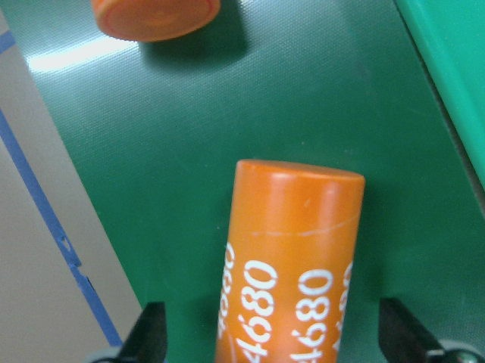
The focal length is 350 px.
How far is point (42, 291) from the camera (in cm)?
25.4
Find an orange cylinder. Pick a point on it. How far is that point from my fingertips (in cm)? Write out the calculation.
Where the fingertips would meet: pixel (269, 308), depth ≈ 16.0 cm
Orange cylinder: pixel (295, 212), depth ≈ 11.3 cm
Forward = object depth - fingertip depth = 11.3 - 16.0 = -4.7 cm
Right of the fingertips ≈ 0.5 cm
Down from the fingertips ≈ -4.8 cm
Distance = √(forward² + right² + down²) = √((-4.7)² + 0.5² + (-4.8)²) = 6.7 cm
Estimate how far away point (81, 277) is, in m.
0.247
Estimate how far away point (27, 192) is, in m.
0.247
